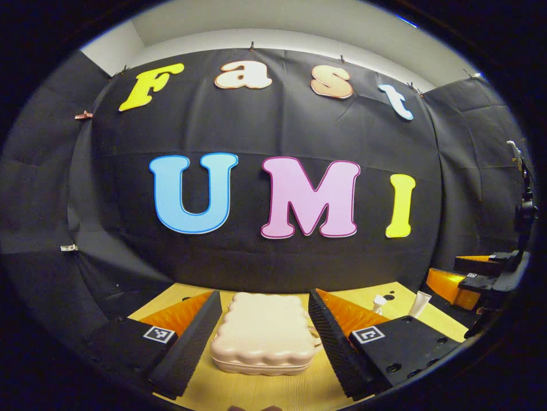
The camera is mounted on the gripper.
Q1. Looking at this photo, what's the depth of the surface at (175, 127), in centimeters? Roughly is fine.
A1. 57

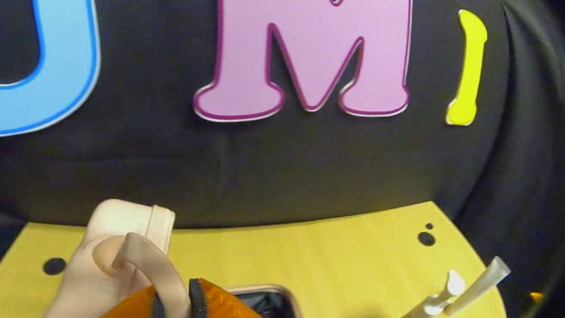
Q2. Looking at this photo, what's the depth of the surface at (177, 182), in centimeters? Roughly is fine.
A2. 44

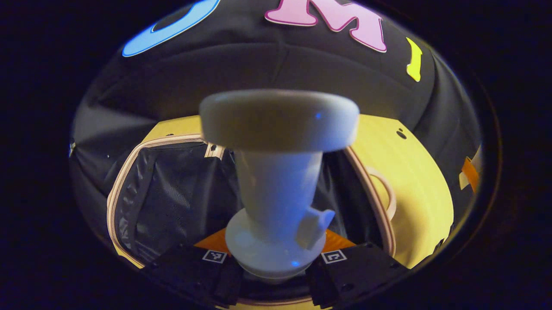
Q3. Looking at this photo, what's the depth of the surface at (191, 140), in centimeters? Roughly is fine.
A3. 24

